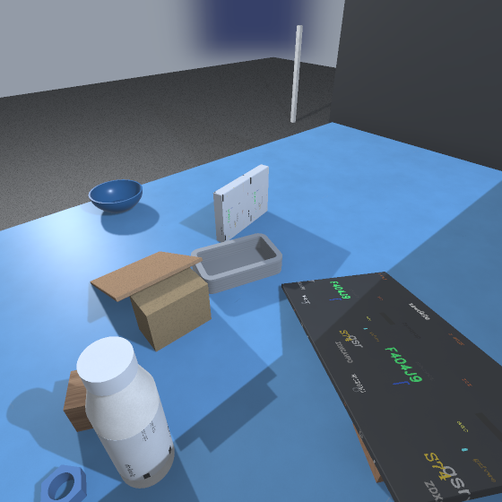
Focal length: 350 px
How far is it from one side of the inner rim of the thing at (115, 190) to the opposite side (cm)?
7.8
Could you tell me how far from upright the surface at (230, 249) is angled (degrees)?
1
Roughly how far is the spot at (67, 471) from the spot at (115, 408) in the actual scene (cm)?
10.5
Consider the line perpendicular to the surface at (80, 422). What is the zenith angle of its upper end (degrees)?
90
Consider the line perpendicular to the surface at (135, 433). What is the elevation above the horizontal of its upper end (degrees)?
1
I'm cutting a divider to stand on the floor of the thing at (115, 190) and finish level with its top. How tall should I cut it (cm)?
2.7
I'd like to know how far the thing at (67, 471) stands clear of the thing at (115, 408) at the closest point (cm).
2.3
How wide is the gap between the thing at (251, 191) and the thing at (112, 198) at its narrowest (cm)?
15.2
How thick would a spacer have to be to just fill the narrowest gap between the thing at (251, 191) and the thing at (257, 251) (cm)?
2.4
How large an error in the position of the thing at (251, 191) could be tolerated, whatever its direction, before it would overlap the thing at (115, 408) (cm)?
26.3
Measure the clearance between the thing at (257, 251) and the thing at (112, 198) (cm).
16.6
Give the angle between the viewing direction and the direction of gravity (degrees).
53
